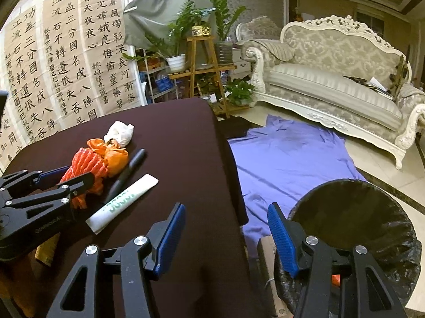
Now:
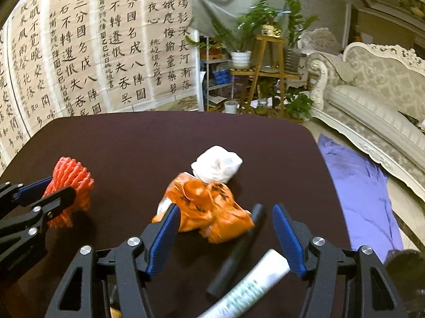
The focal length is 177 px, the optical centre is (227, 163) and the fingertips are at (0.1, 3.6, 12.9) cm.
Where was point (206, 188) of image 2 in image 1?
[104, 143]
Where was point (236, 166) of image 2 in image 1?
[129, 131]
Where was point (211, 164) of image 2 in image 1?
[113, 132]
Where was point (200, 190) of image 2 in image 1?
[100, 144]
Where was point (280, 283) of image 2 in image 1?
[148, 191]
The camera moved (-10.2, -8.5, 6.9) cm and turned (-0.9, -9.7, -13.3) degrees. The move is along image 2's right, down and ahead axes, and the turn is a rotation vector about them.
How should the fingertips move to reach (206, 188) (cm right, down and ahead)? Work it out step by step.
Match in image 1: (104, 143)
Lens distortion: too large to triangulate
Depth by eye ≈ 14.3 cm
Right of the camera = (x - centre x) · depth / focal length = (206 - 227) · 14.3 / 177 = -1.7 cm
Down from the camera = (y - centre y) · depth / focal length = (188 - 163) · 14.3 / 177 = 2.0 cm
Offset = (right, down, depth) - fingertips = (-1.7, 2.0, 14.3) - (0.1, 3.6, 12.9) = (-1.8, -1.6, 1.4) cm
Between the fingers? no
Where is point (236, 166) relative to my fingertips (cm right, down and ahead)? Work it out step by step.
Match in image 1: (129, 131)
Lens distortion: too large to triangulate
Depth by eye ≈ 18.7 cm
Right of the camera = (x - centre x) · depth / focal length = (236 - 227) · 18.7 / 177 = 1.0 cm
Down from the camera = (y - centre y) · depth / focal length = (166 - 163) · 18.7 / 177 = 0.3 cm
Offset = (right, down, depth) - fingertips = (1.0, 0.3, 18.7) - (0.1, 3.6, 12.9) = (0.9, -3.3, 5.8) cm
Between the fingers? no
